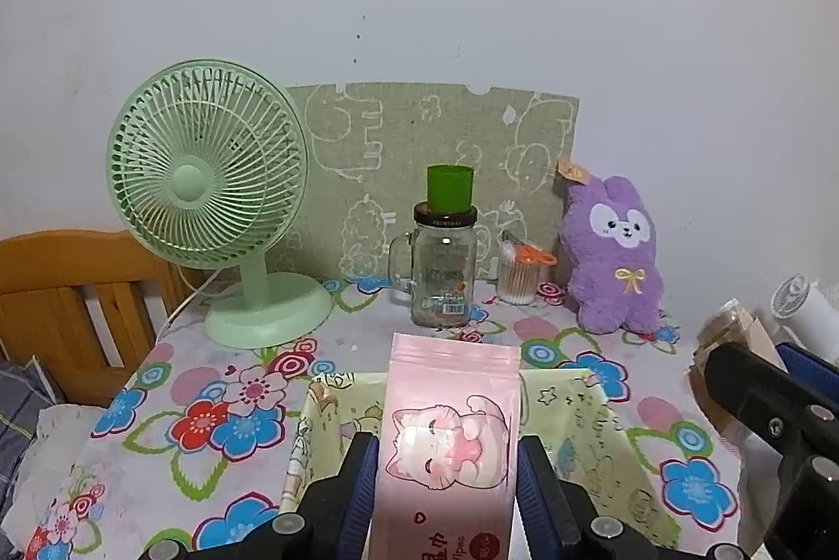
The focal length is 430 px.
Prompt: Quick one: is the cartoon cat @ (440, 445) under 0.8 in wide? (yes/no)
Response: no

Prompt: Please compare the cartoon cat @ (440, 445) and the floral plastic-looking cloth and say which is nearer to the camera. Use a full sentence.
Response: Comparing the cartoon cat @ (440, 445) with the floral plastic-looking cloth, the nearer to the camera is the cartoon cat.

